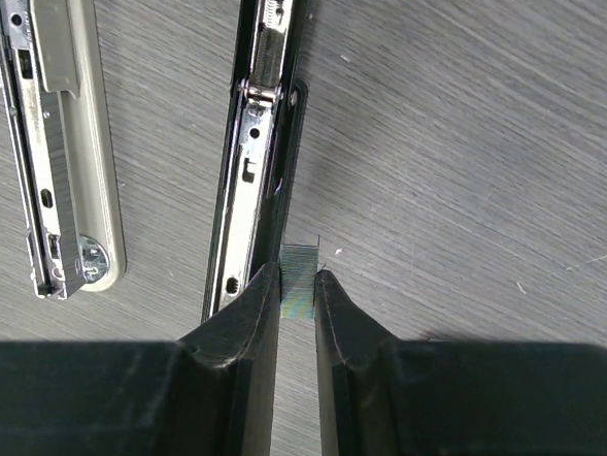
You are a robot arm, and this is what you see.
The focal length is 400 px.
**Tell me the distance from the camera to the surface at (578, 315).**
The surface at (578, 315) sits about 209 millimeters away.

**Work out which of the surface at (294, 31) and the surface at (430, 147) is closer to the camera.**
The surface at (294, 31), I think.

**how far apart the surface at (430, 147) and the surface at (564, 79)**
Around 60 millimeters.

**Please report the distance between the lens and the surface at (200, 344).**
About 78 millimeters from the camera.

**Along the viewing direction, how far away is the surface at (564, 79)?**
The surface at (564, 79) sits about 167 millimeters away.

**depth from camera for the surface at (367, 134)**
Its depth is about 182 millimeters.

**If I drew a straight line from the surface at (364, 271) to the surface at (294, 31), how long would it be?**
Around 118 millimeters, point to point.

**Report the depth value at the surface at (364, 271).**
Its depth is about 209 millimeters.

